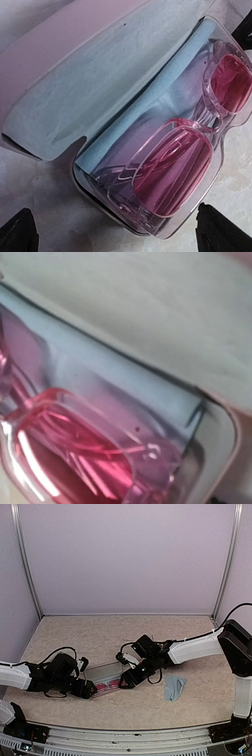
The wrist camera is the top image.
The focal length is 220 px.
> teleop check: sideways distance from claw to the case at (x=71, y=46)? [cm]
left: 1.1 cm
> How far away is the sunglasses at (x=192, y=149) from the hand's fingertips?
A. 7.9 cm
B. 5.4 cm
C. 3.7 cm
B
